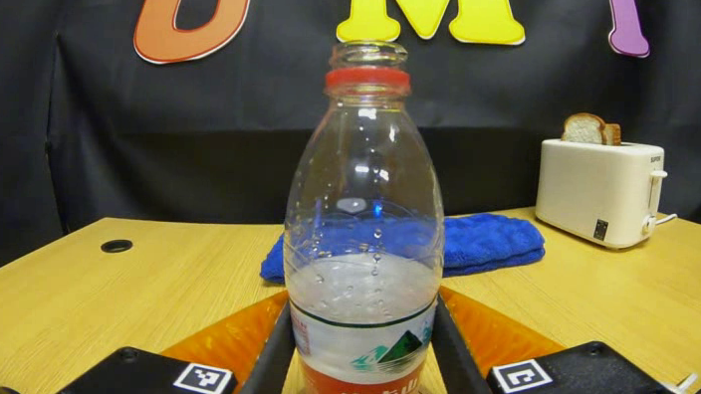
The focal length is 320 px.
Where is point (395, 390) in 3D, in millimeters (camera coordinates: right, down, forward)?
(17, 91, 107)

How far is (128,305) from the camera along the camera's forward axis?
0.797ft

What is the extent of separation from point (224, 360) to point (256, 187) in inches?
17.57

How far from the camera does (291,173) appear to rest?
1.618 ft

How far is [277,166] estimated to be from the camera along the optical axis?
0.491 metres

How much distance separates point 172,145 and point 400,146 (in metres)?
0.518

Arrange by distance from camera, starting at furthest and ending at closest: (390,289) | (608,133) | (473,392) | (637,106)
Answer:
(637,106) > (608,133) > (390,289) > (473,392)

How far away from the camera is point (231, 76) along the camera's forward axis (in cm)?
45.9

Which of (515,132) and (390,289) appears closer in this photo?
(390,289)

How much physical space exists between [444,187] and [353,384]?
0.430 m

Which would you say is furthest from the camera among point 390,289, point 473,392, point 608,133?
point 608,133

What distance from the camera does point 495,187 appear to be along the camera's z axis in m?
0.500

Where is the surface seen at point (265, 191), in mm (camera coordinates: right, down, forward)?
(-139, -8, 508)

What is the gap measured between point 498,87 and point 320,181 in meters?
0.469

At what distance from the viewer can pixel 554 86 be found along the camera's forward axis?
0.442 meters

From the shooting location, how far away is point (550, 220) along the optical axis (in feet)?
1.414

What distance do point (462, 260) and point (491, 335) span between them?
235mm

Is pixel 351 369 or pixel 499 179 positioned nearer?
pixel 351 369

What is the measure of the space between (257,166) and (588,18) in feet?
2.318

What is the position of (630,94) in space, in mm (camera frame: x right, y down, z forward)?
(573, -220, 428)

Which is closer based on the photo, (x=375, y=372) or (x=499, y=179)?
(x=375, y=372)

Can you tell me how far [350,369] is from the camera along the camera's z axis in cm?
10.1

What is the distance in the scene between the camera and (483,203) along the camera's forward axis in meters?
0.510
